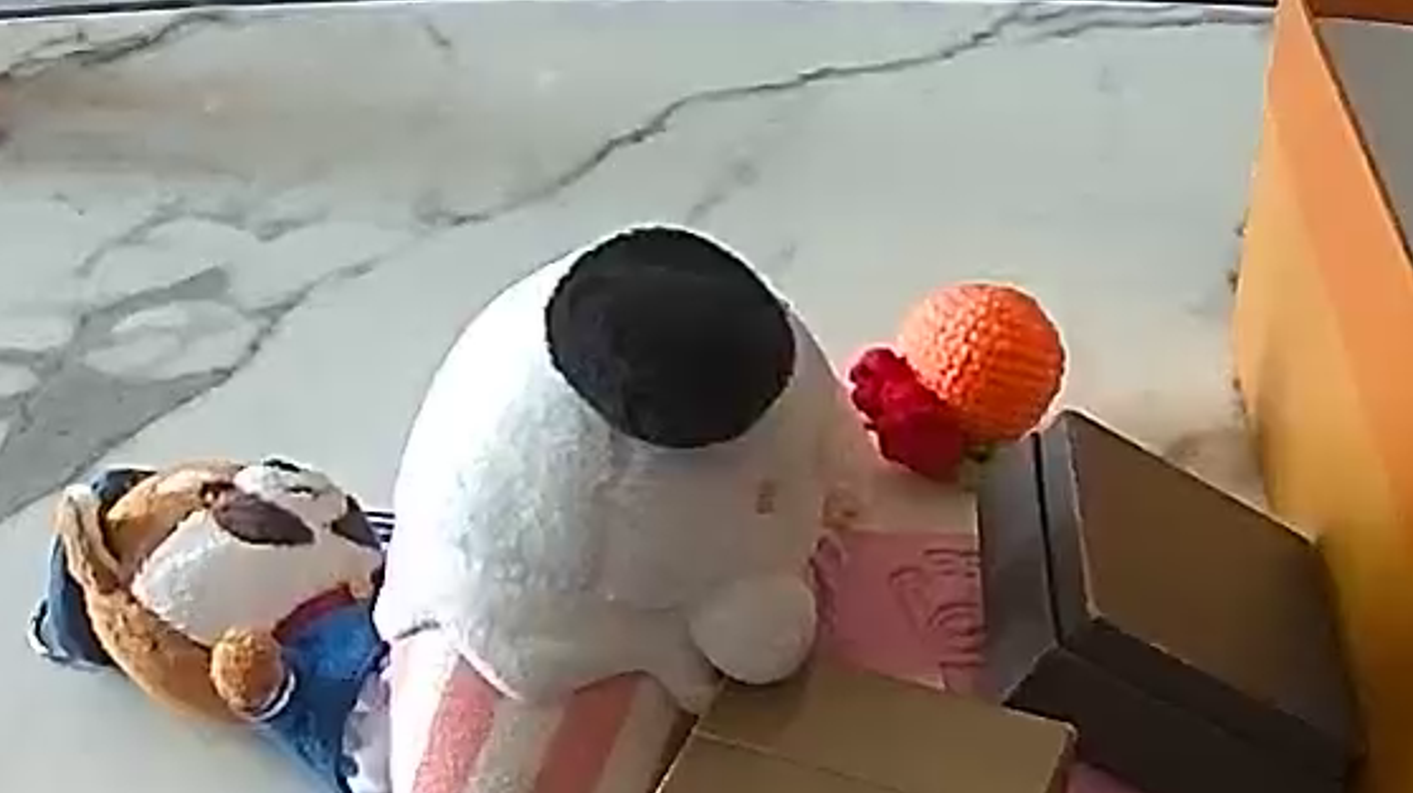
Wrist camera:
Cropping steadily from the right border, which object starts losing pixels first: the white plush toy or the orange ball?
A. the white plush toy
B. the orange ball
-> B
Were the orange ball exchanged with an item placed at the very middle of the picture, in which direction, right or left, would the orange ball be carried?
A. right
B. left
-> B
If the camera were focused on the orange ball, would switching to the white plush toy mean focusing farther away?
A. no
B. yes
-> A
Assuming the white plush toy and the orange ball were identical in real size, which would cover more pixels, the white plush toy or the orange ball?
A. the orange ball
B. the white plush toy
-> B
